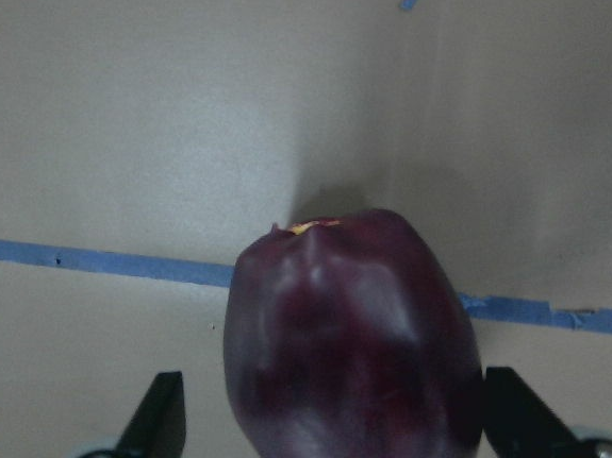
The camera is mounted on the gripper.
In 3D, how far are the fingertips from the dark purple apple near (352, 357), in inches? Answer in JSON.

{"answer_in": 1.6}

